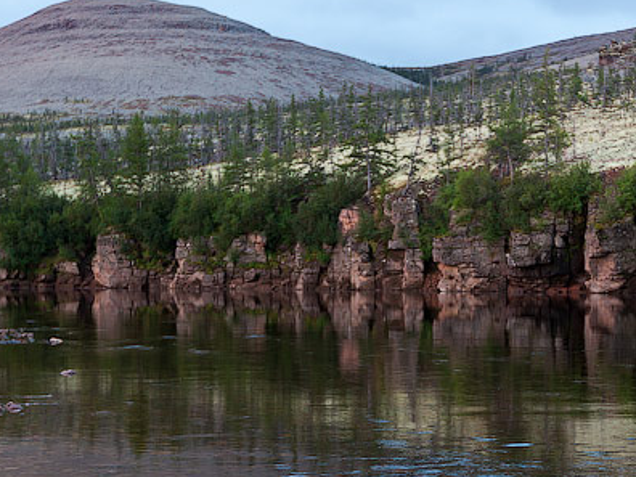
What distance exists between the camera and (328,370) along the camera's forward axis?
40252 millimetres

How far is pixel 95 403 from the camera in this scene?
105 ft

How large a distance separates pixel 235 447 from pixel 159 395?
30.7 ft

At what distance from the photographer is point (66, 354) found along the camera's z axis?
157 feet

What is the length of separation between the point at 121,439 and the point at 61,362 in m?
19.3

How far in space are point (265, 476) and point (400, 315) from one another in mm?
54985

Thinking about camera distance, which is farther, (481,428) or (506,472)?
(481,428)

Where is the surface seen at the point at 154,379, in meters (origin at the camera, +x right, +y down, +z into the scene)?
(-5.31, 4.68, 37.76)

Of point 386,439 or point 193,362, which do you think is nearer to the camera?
point 386,439

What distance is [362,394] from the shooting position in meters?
33.2

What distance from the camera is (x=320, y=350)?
48358 mm

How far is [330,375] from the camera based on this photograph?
38639mm

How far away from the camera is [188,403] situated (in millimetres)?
31592

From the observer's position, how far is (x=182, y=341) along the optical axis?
180ft

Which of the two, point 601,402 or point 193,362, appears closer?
point 601,402

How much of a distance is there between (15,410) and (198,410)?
470 cm

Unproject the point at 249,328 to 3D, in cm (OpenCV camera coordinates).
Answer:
(-381, 513, 6456)

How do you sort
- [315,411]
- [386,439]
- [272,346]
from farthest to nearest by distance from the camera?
1. [272,346]
2. [315,411]
3. [386,439]

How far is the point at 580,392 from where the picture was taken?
32.3 meters

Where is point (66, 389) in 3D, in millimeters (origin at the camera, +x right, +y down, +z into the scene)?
(-7593, 4639, 35311)

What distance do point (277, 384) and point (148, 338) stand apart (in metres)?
22.4

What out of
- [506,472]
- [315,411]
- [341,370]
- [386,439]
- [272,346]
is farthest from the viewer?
[272,346]

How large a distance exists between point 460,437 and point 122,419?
8.84 meters
